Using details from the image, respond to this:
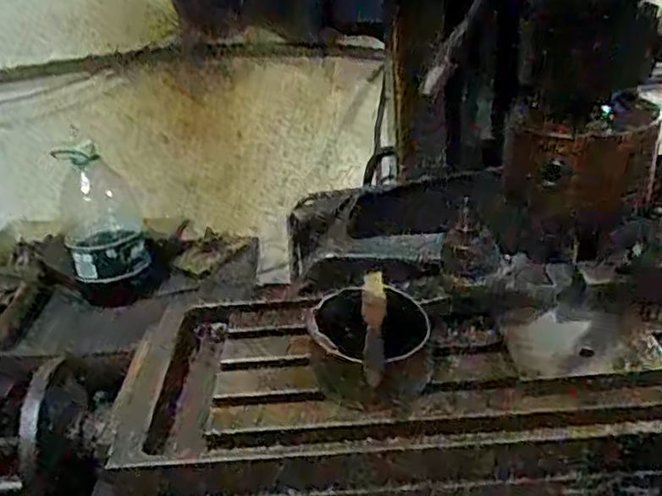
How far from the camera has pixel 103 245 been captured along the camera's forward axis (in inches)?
59.29

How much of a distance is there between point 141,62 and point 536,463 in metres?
1.471

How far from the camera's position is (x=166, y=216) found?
75.02 inches

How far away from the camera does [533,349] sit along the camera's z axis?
0.592 meters

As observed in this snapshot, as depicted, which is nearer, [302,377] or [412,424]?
[412,424]

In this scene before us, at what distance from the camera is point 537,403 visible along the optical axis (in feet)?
1.852

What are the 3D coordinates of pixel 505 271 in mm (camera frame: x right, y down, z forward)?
(167, 22, 644)

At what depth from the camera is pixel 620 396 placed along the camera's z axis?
559mm

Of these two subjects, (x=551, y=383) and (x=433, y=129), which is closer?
(x=551, y=383)

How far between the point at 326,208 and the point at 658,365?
468 millimetres

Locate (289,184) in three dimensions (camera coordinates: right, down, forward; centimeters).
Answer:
(-11.6, -17.5, 187.1)

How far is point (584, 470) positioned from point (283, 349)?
28.8cm

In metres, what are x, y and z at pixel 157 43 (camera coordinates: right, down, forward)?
(-0.428, -0.506, 1.666)

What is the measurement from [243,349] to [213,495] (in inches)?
6.07

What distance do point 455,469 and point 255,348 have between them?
0.753 feet

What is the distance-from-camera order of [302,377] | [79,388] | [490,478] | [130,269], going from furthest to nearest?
[130,269] > [79,388] > [302,377] > [490,478]

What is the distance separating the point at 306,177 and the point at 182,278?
47.3 centimetres

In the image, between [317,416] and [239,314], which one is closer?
[317,416]

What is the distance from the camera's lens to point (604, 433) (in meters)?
0.535

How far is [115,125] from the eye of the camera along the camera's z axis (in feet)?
5.866

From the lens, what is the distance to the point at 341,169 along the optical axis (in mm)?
1846

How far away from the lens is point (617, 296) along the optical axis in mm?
652

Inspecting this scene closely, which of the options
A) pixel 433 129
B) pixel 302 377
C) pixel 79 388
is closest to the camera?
pixel 302 377
